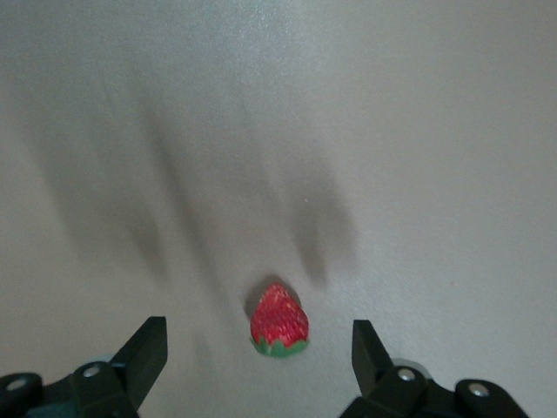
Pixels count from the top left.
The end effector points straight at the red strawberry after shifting 1.0 centimeters to the right and 0.4 centimeters up.
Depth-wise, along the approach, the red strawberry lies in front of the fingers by 1.4 centimeters.
